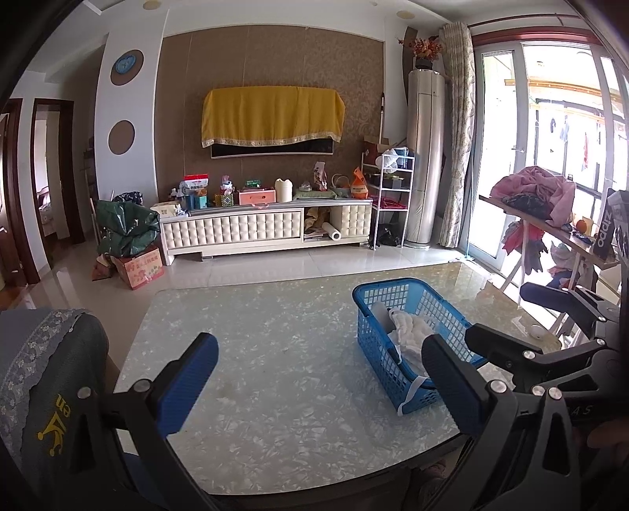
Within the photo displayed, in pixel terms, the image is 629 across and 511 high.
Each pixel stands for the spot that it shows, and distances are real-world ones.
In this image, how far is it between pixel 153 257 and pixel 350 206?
4.915ft

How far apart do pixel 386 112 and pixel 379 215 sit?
969mm

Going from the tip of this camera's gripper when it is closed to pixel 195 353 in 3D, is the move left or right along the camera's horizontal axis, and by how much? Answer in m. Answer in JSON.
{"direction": "left", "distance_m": 0.052}

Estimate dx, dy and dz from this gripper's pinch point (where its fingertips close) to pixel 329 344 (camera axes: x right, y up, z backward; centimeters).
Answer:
(2.6, -13.5, -35.5)

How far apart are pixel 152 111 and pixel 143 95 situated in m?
0.187

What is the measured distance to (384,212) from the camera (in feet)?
6.599

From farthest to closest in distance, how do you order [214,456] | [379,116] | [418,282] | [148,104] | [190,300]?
[379,116] → [148,104] → [190,300] → [418,282] → [214,456]

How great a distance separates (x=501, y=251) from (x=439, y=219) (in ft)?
2.249

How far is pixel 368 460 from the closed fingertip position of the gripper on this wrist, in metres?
0.292

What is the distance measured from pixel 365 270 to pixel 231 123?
1475mm

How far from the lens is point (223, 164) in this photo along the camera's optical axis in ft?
5.502

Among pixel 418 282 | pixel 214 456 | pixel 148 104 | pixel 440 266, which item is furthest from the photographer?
pixel 148 104

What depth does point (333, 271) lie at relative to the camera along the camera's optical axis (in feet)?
5.416

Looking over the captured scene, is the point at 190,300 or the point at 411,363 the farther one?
the point at 190,300

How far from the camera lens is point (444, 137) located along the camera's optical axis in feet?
5.684

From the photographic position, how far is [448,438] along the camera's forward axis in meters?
0.271

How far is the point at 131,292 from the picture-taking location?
1236 mm

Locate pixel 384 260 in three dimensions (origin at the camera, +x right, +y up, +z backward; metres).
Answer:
(0.523, 0.022, -1.832)

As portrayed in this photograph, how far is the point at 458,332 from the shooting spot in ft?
1.251

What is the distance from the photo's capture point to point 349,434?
30.1cm

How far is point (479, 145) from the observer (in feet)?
5.155

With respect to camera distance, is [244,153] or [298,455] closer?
[298,455]

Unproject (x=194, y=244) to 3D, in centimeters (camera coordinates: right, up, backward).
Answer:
(-88.4, 13.2, -158.4)

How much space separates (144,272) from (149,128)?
3.699 ft

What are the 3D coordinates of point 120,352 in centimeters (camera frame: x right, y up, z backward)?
(-95.9, -43.5, -82.2)

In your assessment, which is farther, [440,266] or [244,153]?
[244,153]

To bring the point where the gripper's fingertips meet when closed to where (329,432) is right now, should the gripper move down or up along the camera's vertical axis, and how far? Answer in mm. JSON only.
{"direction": "down", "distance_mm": 227}
